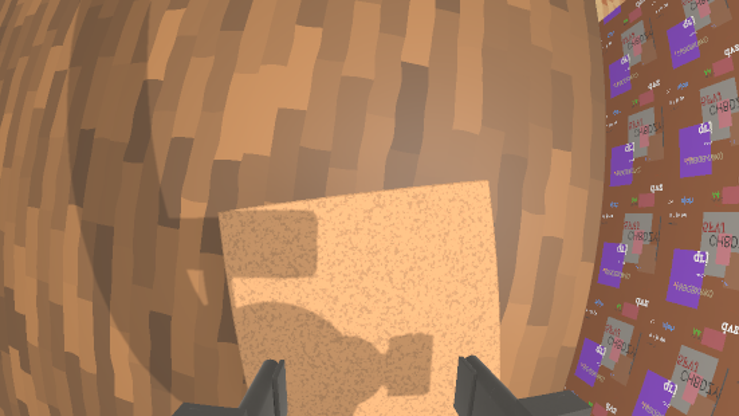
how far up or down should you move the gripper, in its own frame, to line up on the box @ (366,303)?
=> 1.9 cm up
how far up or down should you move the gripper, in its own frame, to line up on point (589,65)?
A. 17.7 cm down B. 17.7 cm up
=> B
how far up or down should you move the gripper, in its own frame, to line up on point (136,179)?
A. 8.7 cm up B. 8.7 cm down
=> A
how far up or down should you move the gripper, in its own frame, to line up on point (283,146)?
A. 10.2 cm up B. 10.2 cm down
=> A
